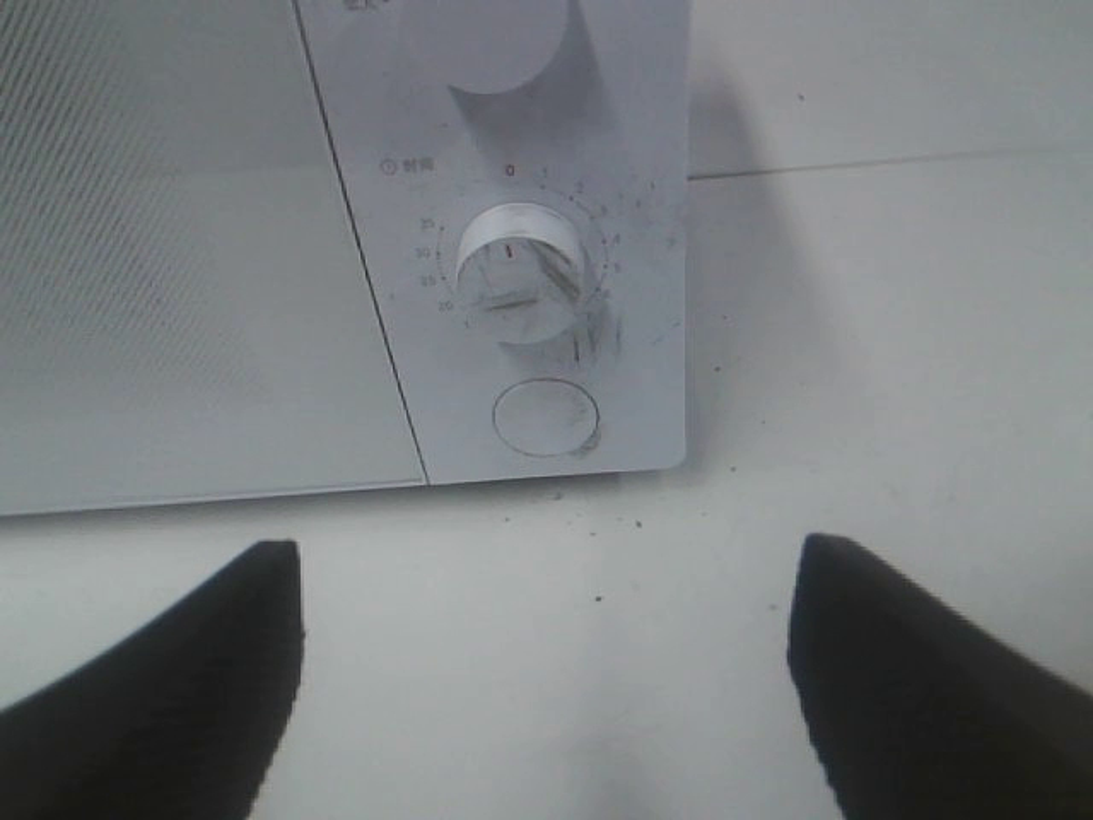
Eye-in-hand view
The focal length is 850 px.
* **the round button at (543, 417) real width:** 1.4 in.
* **the microwave at (328, 246) vs the round button at (543, 417) farther:** The round button.
